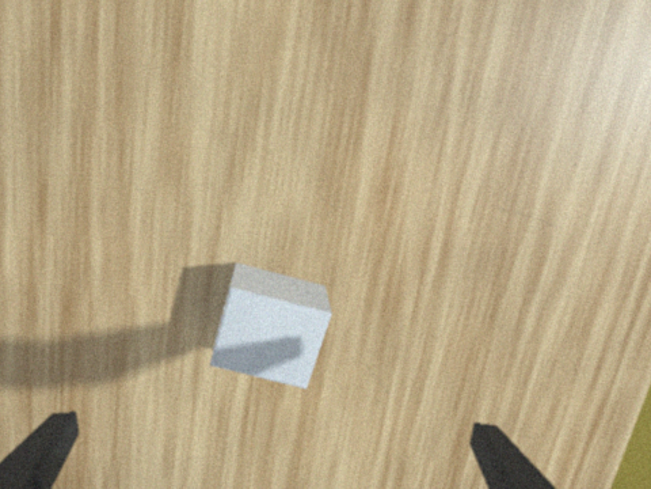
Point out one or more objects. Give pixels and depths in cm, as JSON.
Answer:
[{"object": "block", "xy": [271, 326], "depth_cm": 19.3}]

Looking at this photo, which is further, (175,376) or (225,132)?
(175,376)

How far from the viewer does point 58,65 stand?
7.33 inches

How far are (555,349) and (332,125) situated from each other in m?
0.136

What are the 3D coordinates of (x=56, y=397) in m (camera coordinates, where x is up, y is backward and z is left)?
(-0.065, -0.224, 0.115)

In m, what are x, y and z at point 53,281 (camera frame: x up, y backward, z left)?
(-0.015, -0.209, 0.109)

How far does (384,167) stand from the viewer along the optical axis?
208 mm

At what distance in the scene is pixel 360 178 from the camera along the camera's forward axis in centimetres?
20.8

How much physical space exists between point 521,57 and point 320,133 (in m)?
0.077

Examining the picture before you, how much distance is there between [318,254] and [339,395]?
6.6cm

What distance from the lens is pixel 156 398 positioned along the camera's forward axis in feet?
0.749

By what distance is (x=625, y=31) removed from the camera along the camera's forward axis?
0.201m

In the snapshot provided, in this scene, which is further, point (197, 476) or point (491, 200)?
point (197, 476)

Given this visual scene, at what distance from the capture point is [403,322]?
228 millimetres

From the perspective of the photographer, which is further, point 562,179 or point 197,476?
point 197,476

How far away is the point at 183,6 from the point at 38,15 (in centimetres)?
5.0

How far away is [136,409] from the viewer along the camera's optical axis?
22.9 cm

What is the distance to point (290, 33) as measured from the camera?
19.0 centimetres
